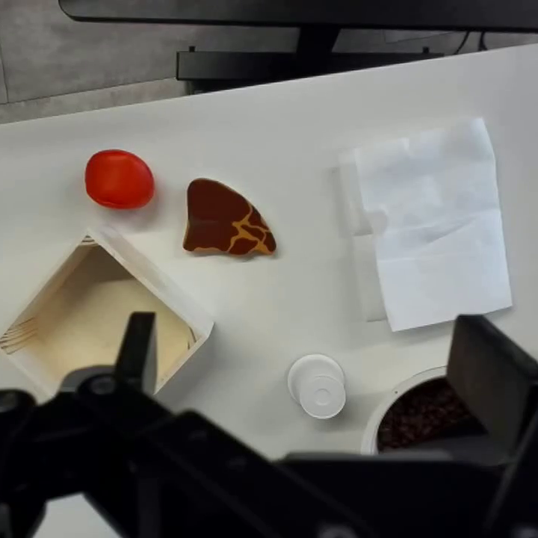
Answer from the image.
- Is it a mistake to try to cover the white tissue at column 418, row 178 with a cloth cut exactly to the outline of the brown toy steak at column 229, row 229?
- yes
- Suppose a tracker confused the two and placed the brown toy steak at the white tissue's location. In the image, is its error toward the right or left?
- right
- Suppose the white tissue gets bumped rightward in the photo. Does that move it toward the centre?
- no
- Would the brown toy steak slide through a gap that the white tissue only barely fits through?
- yes
